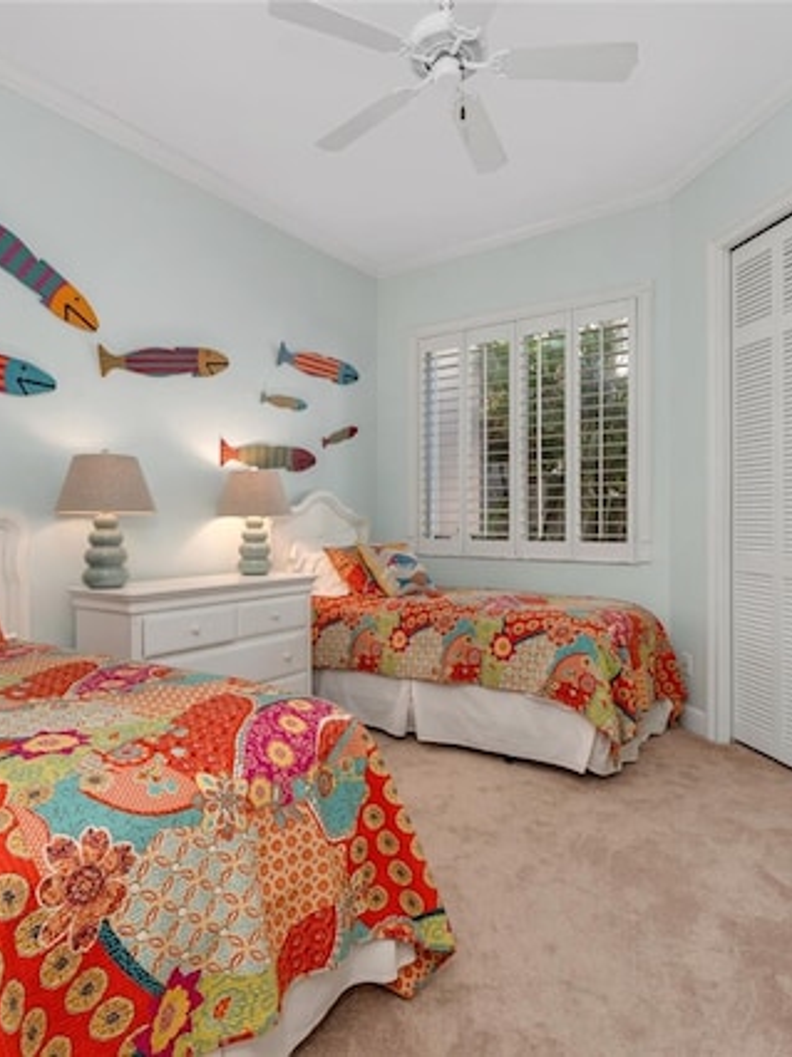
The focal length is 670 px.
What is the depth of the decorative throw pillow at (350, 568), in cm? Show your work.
Endpoints: (324, 548), (383, 594)
Real span ≈ 42.0 cm
Apparent span = sqrt((383 - 324)^2 + (594 - 548)^2) = 75 px
Depth = focal length * real span / apparent span = 670 * 42.0 / 75 = 375.2 cm
